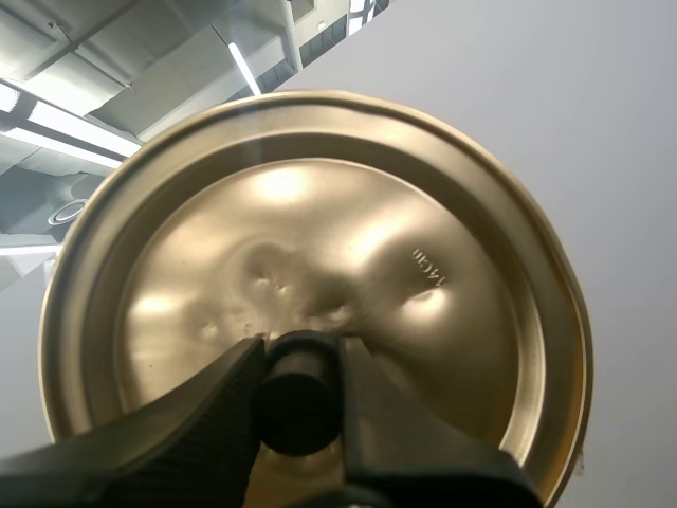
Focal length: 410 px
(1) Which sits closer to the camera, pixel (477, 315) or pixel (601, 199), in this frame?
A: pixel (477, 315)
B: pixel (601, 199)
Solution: A: pixel (477, 315)
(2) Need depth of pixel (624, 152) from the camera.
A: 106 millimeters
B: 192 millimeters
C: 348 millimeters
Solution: C: 348 millimeters
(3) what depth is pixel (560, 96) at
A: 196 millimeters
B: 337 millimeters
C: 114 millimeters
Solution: B: 337 millimeters
